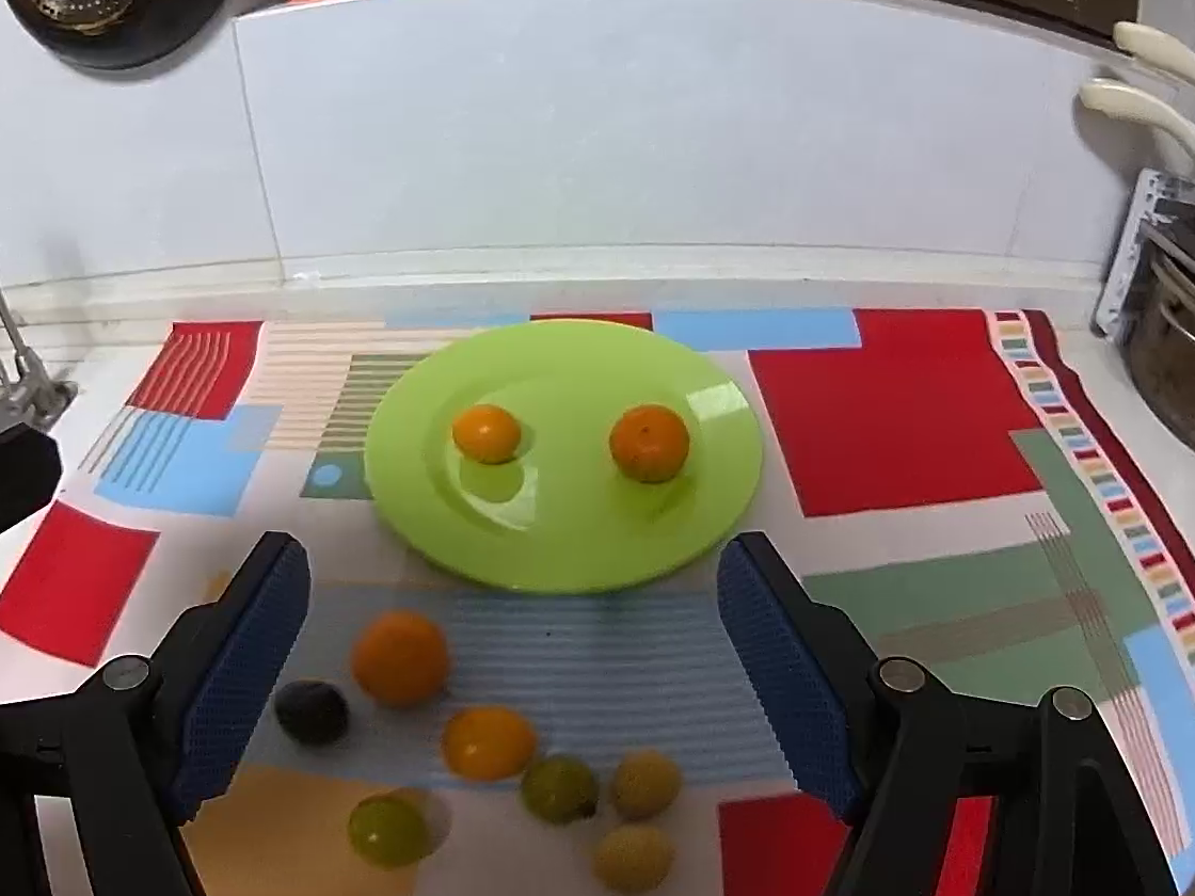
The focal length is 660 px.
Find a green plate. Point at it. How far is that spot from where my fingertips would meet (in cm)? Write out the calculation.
Where the fingertips would meet: pixel (519, 540), depth: about 12.9 cm
Green plate: pixel (554, 518), depth: about 32.6 cm
Forward = object depth - fingertip depth = 32.6 - 12.9 = 19.7 cm
Right of the fingertips: about 1.9 cm
Down from the fingertips: about 4.4 cm
Straight-line distance = sqrt(forward^2 + right^2 + down^2) = sqrt(19.7^2 + 1.9^2 + 4.4^2) = 20.3 cm
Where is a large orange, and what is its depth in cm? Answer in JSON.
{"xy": [399, 658], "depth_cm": 23.4}
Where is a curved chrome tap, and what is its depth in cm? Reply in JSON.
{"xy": [32, 393], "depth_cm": 43.0}
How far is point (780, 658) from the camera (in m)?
0.084
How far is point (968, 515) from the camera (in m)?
0.300
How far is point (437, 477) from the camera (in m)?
0.351
